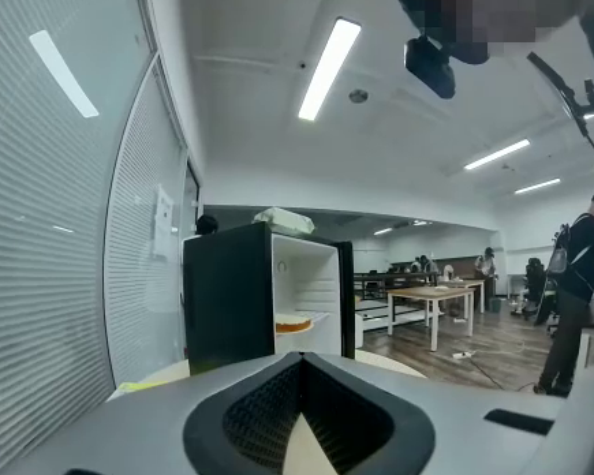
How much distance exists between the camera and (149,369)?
898mm

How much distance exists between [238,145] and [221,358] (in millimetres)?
3294

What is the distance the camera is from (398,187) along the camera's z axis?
150.67 inches

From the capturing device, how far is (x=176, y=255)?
166.2 cm

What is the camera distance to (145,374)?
2.745 feet

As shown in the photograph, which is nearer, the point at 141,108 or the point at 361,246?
the point at 141,108

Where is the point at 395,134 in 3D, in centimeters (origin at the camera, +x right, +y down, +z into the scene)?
(181.9, -194.6, 346.0)

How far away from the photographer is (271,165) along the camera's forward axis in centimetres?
322.5

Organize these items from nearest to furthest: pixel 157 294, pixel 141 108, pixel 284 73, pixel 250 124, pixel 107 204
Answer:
pixel 107 204 → pixel 141 108 → pixel 157 294 → pixel 284 73 → pixel 250 124

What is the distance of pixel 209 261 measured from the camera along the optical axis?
50.6cm

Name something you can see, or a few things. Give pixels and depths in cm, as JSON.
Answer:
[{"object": "fridge", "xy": [264, 296], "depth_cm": 39.5}]

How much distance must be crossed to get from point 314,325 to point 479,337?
3224 millimetres

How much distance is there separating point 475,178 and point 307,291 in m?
6.16

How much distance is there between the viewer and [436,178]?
4141 millimetres

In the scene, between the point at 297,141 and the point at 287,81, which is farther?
the point at 297,141

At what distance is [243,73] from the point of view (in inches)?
88.97

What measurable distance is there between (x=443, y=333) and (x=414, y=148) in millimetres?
3558

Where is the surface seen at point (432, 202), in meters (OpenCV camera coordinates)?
(2.945, -0.797, 4.041)
